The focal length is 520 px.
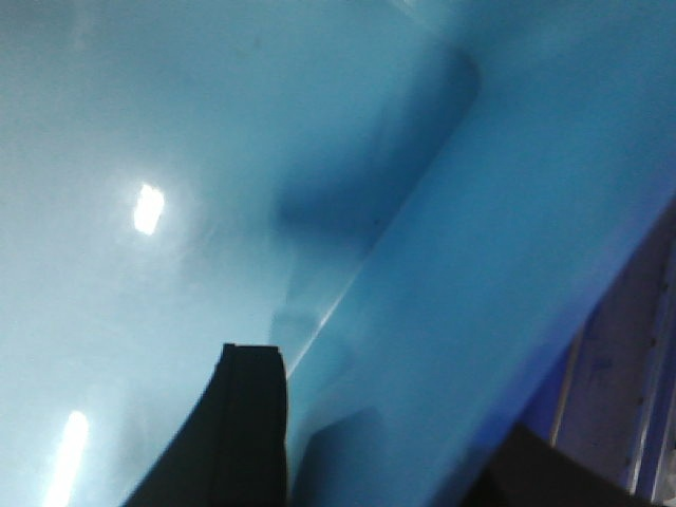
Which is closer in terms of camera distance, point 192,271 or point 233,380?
point 233,380

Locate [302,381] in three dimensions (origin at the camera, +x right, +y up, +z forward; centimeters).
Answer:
(-1.0, -4.1, 14.8)

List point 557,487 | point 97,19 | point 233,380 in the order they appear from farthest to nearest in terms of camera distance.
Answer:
point 97,19 > point 233,380 > point 557,487

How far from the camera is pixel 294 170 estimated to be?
0.487 ft

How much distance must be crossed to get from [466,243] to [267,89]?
0.07 metres

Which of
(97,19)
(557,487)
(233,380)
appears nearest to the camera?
(557,487)

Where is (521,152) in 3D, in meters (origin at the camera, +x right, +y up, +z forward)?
(0.036, 0.016, 0.103)

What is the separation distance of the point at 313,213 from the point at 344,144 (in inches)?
0.86

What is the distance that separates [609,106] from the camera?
0.08 meters

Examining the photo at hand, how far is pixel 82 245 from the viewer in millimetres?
149

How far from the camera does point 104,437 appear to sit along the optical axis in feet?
0.50

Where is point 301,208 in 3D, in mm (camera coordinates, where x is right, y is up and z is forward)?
(-10, 8, 151)

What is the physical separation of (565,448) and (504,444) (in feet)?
0.51

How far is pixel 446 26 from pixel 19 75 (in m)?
0.11

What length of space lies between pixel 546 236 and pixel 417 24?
0.09 meters

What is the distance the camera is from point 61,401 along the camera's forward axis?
148 mm

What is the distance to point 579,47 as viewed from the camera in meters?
0.10

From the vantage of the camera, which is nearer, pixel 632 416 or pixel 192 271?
pixel 192 271

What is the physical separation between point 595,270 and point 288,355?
0.351 feet

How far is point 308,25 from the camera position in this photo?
14.1 centimetres

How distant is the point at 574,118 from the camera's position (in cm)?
8.8

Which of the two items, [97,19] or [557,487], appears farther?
[97,19]

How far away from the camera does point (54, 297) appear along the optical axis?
0.482 ft
